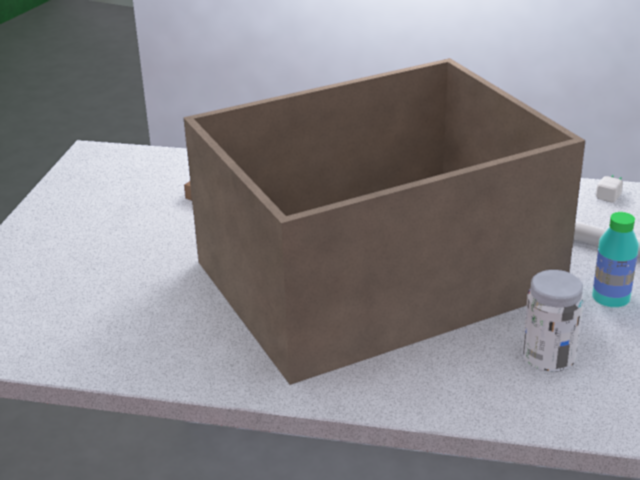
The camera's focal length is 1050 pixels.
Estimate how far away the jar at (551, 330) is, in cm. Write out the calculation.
True span ≈ 11.9 cm
Edges: (546, 371), (559, 270)
Span in the image = √((559 - 546)² + (371 - 270)²) = 102 px
Distance from the camera = focal length · true span / span in the image = 1050 · 11.9 / 102 = 122.5 cm
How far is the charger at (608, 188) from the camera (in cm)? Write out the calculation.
True span ≈ 4.0 cm
Edges: (606, 200), (612, 175)
Span in the image = √((612 - 606)² + (200 - 175)²) = 26 px
Distance from the camera = focal length · true span / span in the image = 1050 · 4.0 / 26 = 161.5 cm
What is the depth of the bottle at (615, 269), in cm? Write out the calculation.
True span ≈ 12.4 cm
Edges: (610, 306), (623, 212)
Span in the image = √((623 - 610)² + (306 - 212)²) = 95 px
Distance from the camera = focal length · true span / span in the image = 1050 · 12.4 / 95 = 137.1 cm
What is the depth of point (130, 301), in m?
1.372
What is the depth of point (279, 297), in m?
1.171
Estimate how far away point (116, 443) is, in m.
2.502
